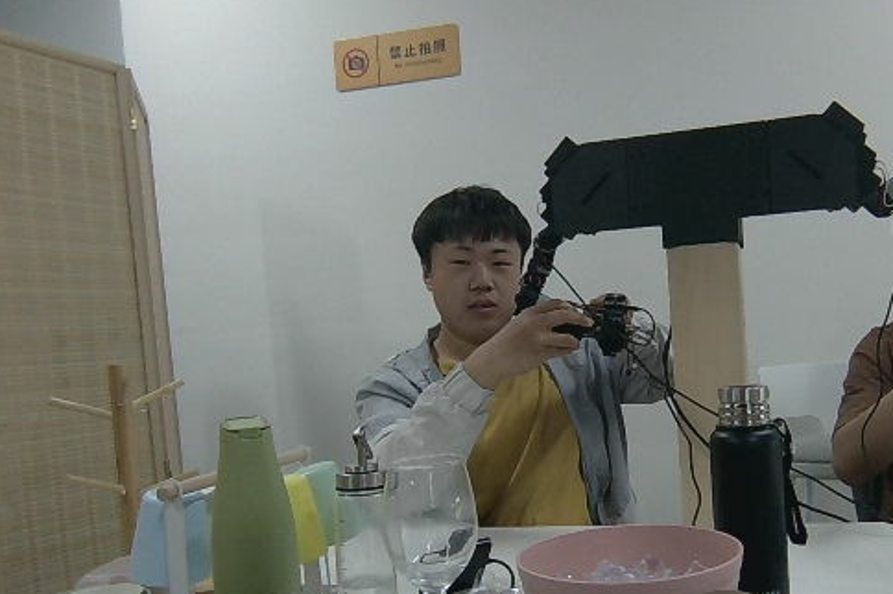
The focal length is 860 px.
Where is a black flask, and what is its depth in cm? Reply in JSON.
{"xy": [746, 441], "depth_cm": 81.5}
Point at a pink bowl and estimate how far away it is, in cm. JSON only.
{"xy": [561, 556], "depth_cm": 80.7}
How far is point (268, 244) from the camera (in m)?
2.725
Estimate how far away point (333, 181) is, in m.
2.665
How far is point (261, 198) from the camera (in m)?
2.719
